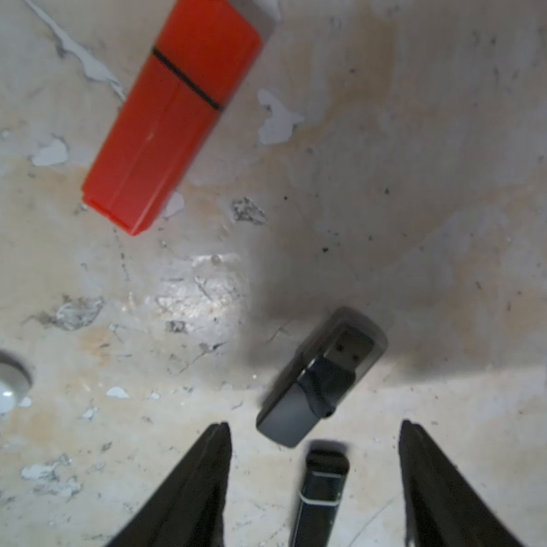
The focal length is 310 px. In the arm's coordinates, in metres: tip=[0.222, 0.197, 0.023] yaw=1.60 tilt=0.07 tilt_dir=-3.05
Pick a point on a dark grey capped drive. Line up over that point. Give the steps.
Dark grey capped drive: at (318, 379)
Spot straight below the gripper: (303, 411)
Gap right in the image ≈ 0.005 m
Gap up in the image ≈ 0.014 m
Image right, in the arm's axes = (cos(yaw), sin(yaw)) = (cos(1.60), sin(1.60)) = (-0.029, 1.000)
Image up, in the arm's axes = (-sin(yaw), cos(yaw)) = (-1.000, -0.029)
Move = gap right × image right + gap up × image up = 0.005 × (-0.029, 1.000) + 0.014 × (-1.000, -0.029) = (-0.014, 0.005) m
New position = tip + move = (0.222, 0.197) + (-0.014, 0.005) = (0.208, 0.202) m
Length of the move = √((-0.014)² + 0.005²) = 0.015 m
Lined up before moving (within 0.02 m)? 0.015 < 0.02, so yes
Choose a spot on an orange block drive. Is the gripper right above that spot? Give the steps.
Orange block drive: at (172, 114)
Spot straight below the gripper: (303, 411)
Gap right in the image ≈ -0.029 m
Gap up in the image ≈ 0.087 m
Image right, in the arm's axes = (cos(yaw), sin(yaw)) = (cos(1.60), sin(1.60)) = (-0.029, 1.000)
Image up, in the arm's axes = (-sin(yaw), cos(yaw)) = (-1.000, -0.029)
Move = gap right × image right + gap up × image up = -0.029 × (-0.029, 1.000) + 0.087 × (-1.000, -0.029) = (-0.086, -0.032) m
New position = tip + move = (0.222, 0.197) + (-0.086, -0.032) = (0.136, 0.165) m
Length of the move = √((-0.086)² + (-0.032)²) = 0.092 m
Lined up (within 0.02 m)? 0.092 ≥ 0.02, so no
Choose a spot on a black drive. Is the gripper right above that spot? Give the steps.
Black drive: at (318, 493)
Spot straight below the gripper: (303, 411)
Gap right in the image ≈ 0.007 m
Gap up in the image ≈ -0.039 m
Image right, in the arm's axes = (cos(yaw), sin(yaw)) = (cos(1.60), sin(1.60)) = (-0.029, 1.000)
Image up, in the arm's axes = (-sin(yaw), cos(yaw)) = (-1.000, -0.029)
Move = gap right × image right + gap up × image up = 0.007 × (-0.029, 1.000) + (-0.039) × (-1.000, -0.029) = (0.039, 0.008) m
New position = tip + move = (0.222, 0.197) + (0.039, 0.008) = (0.261, 0.205) m
Length of the move = √(0.039² + 0.008²) = 0.040 m
Lined up (within 0.02 m)? 0.040 ≥ 0.02, so no
